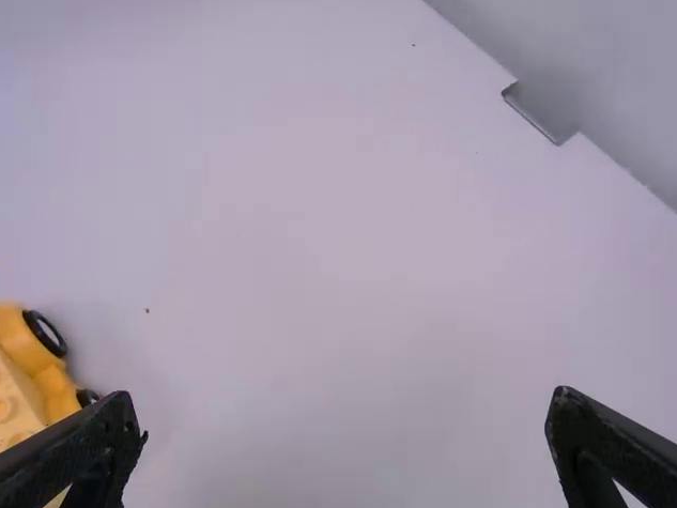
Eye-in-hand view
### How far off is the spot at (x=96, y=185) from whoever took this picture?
Its depth is about 9.9 in.

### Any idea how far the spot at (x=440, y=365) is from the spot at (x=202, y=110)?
About 8.9 in apart.

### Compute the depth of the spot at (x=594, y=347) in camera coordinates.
That's 10.0 in.

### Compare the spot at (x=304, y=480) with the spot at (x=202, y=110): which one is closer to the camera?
Should be the spot at (x=304, y=480).

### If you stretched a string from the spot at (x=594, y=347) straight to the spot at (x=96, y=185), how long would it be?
About 12.5 in apart.

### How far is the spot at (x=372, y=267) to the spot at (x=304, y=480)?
The distance is about 4.8 in.

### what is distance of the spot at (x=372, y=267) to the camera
About 10.0 in from the camera.

